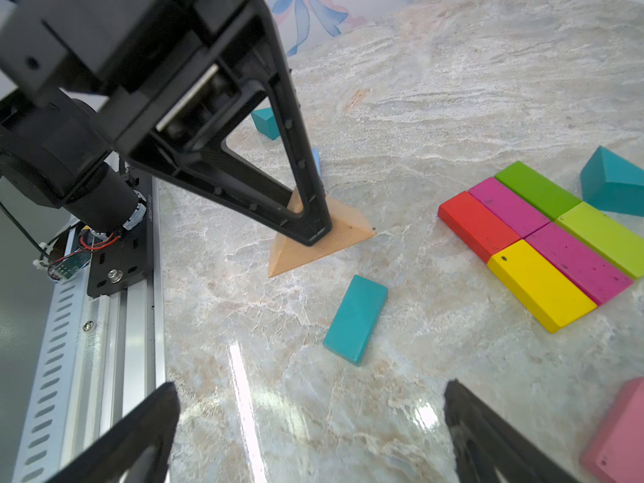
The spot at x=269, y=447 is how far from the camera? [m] Around 0.189 meters.
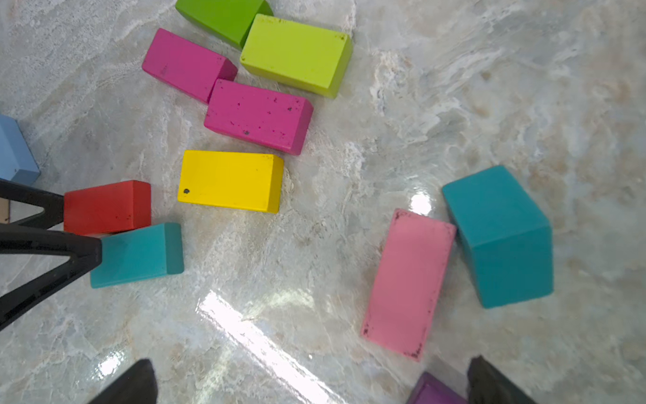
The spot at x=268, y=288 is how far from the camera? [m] Around 0.183 meters.
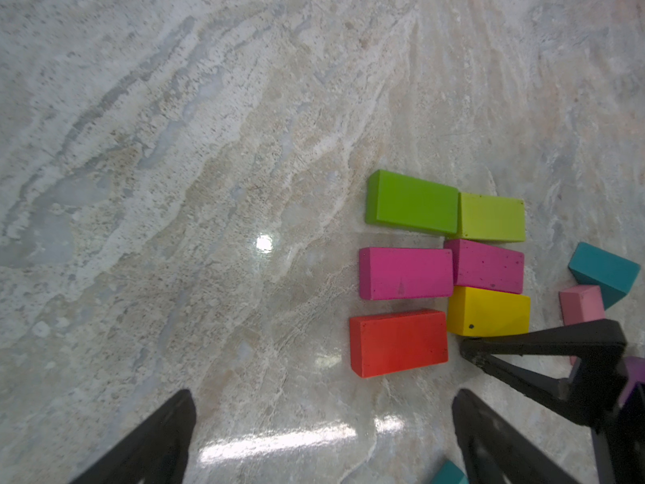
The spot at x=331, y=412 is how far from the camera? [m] Around 0.156 meters.
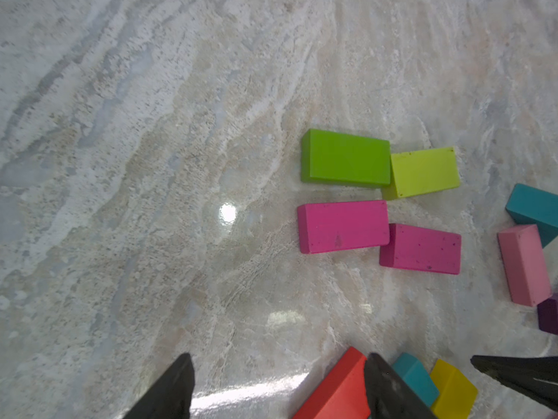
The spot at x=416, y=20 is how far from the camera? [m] Around 0.212 meters.
